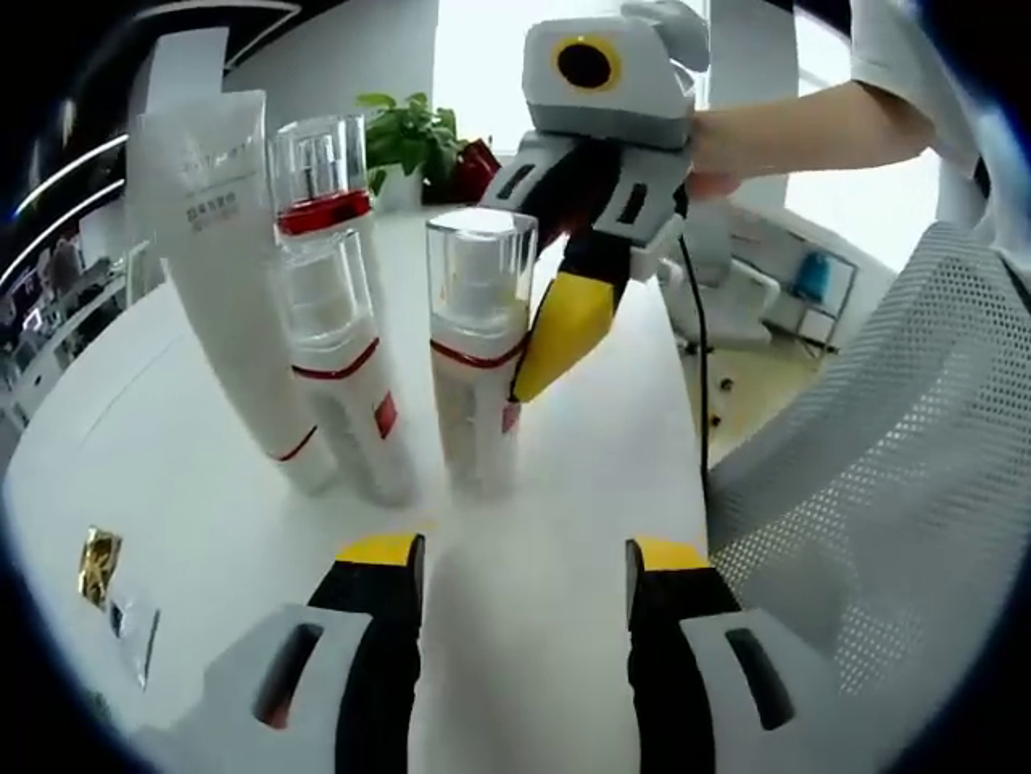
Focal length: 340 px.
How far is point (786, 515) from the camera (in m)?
0.120
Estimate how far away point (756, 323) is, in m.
1.235
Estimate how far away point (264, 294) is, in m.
0.098
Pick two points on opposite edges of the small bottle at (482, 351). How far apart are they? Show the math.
True size ~ 2.9 cm
Edge pixels: (432, 351), (521, 351)
Apparent size = 521 - 432 = 89 px
